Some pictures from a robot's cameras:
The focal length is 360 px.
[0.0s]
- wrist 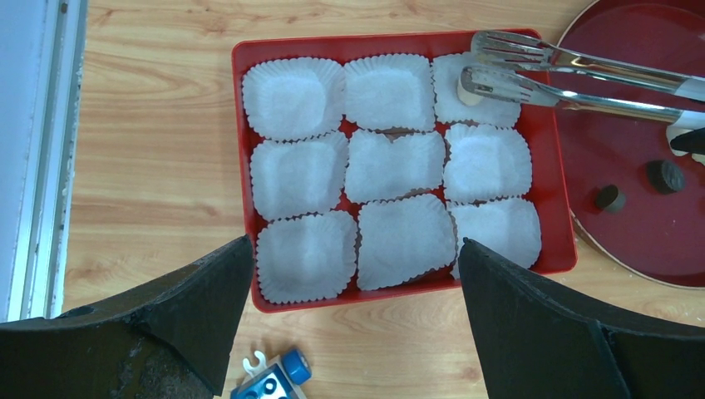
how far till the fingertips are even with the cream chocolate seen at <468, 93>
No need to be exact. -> 20 cm
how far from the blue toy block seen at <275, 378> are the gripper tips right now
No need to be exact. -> 17 cm
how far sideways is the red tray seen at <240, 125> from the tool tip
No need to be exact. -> Left by 9 cm
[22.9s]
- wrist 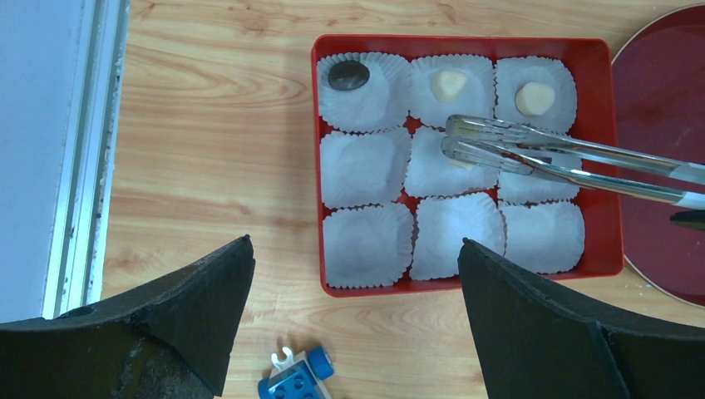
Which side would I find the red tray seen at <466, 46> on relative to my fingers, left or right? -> Right
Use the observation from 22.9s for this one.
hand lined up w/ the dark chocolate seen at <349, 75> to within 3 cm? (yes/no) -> No
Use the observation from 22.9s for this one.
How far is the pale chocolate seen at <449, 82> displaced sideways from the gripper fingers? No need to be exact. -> Right by 8 cm
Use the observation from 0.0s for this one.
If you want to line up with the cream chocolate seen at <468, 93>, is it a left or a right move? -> Right
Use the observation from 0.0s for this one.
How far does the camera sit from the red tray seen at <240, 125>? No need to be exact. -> 28 cm
